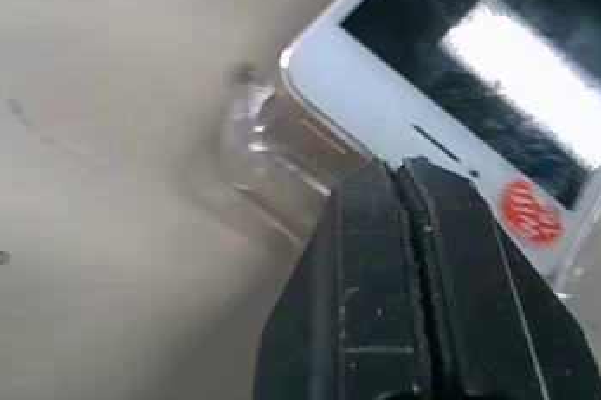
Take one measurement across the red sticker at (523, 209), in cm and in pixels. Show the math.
Actual span ≈ 1.1 cm
Opposite edges: (505, 192), (555, 240)
Span in pixels = √((555 - 505)² + (240 - 192)²) = 69 px
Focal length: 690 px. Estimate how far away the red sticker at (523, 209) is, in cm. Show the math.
Distance = focal length × actual span / span in pixels = 690 × 1.1 / 69 = 11.0 cm
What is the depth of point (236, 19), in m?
0.123
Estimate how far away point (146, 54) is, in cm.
11.3
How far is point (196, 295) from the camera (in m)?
0.094
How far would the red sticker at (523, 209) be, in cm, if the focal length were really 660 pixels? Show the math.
Distance = focal length × actual span / span in pixels = 660 × 1.1 / 69 = 10.5 cm
